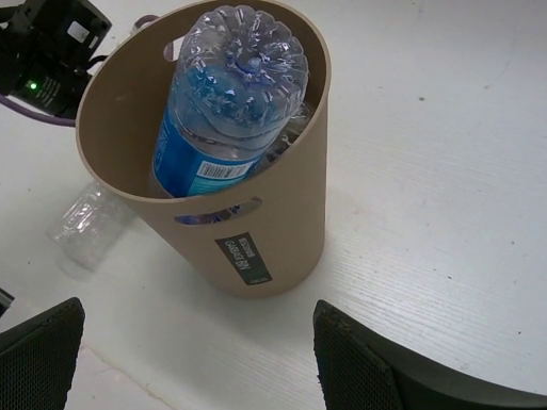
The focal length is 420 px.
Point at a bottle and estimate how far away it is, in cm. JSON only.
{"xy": [239, 84], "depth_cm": 19.4}
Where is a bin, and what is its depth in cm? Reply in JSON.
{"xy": [255, 255], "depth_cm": 36.2}
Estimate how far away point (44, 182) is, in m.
0.661
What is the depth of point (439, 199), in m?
0.470
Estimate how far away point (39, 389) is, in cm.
11.4
